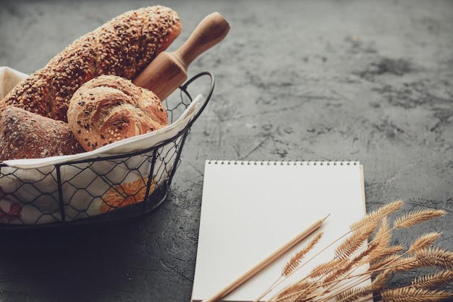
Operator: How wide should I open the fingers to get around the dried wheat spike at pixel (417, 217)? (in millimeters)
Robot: Just about 12 mm.
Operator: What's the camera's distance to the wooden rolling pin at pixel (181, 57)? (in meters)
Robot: Depth: 0.93 m.
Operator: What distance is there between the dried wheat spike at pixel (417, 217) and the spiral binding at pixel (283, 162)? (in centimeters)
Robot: 20 cm or so.
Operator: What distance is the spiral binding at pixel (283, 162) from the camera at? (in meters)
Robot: Close to 0.97 m.
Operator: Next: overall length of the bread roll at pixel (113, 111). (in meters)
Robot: 0.09 m or so.
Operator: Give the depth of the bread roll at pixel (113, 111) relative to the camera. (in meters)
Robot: About 0.83 m from the camera.
